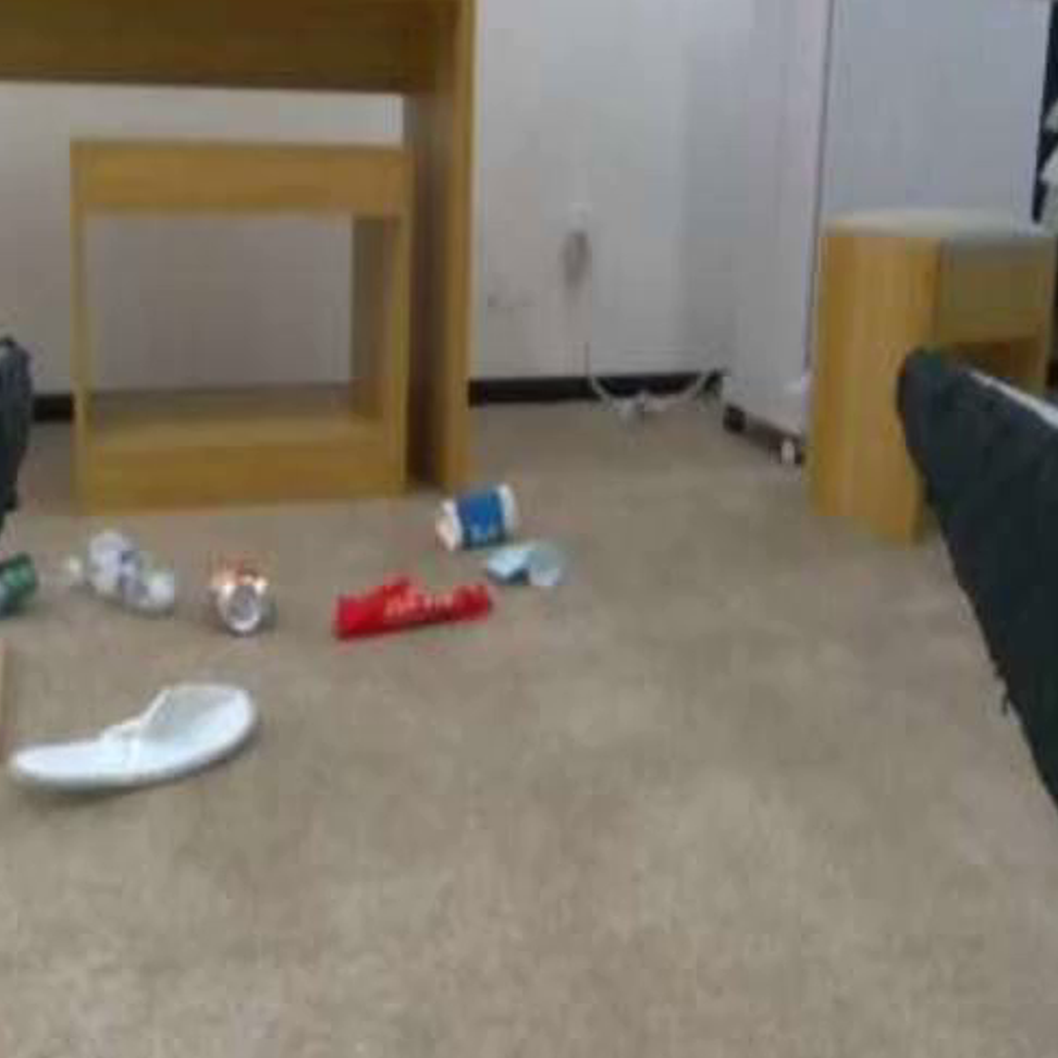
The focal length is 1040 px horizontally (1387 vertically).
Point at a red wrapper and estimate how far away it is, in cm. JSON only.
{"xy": [386, 608], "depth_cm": 137.1}
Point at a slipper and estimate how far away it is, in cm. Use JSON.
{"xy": [199, 723], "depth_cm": 110.0}
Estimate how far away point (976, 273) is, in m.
1.74
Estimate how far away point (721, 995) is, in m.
0.82
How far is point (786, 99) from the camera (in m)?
2.14
